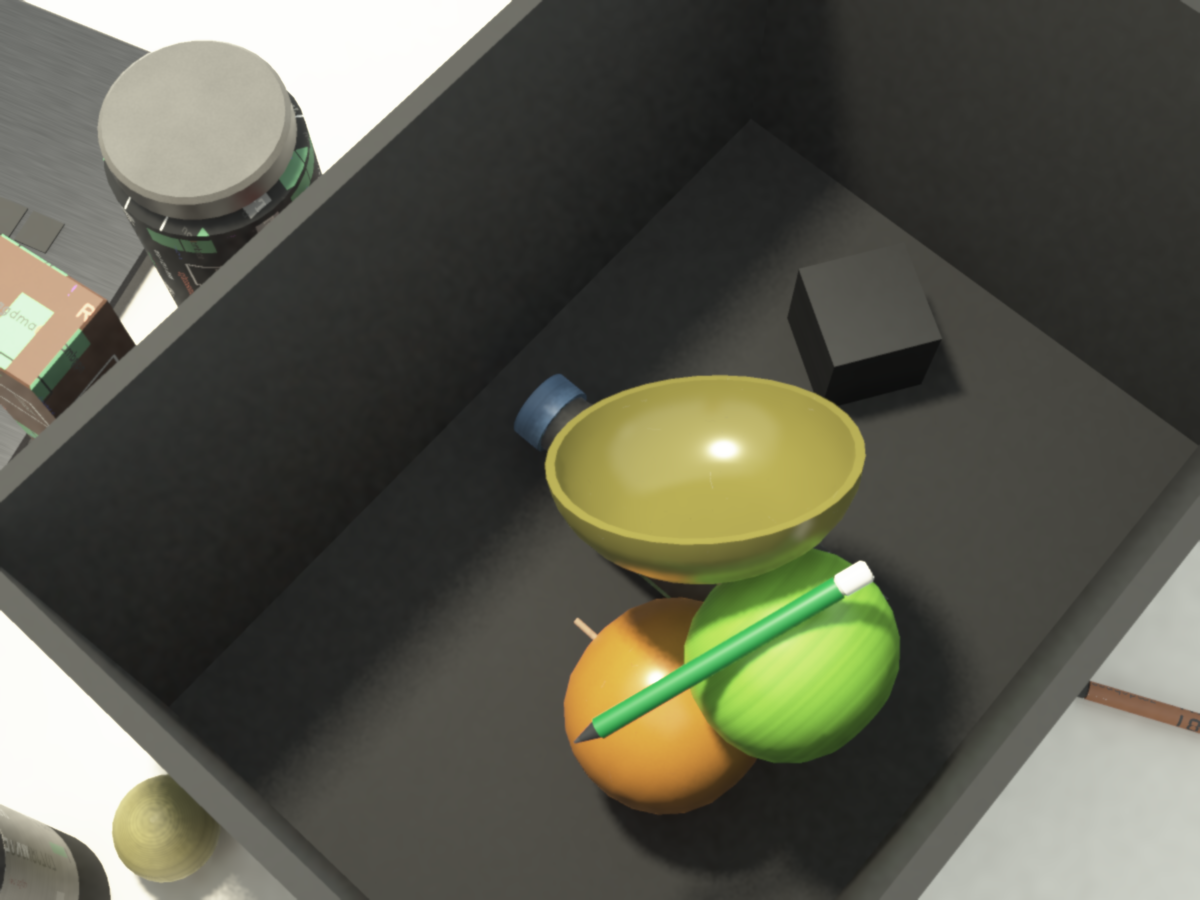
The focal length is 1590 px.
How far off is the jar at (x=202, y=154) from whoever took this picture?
It's roughly 59.1 cm from the lens.
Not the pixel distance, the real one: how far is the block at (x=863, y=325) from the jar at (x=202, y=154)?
roughly 26.7 cm
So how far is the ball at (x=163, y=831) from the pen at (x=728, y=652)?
Roughly 23.3 cm.
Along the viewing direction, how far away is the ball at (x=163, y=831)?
The ball at (x=163, y=831) sits about 58.2 cm away.
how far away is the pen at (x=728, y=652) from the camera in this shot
Maybe 48.8 cm.
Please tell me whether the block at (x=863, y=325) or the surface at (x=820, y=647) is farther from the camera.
the block at (x=863, y=325)
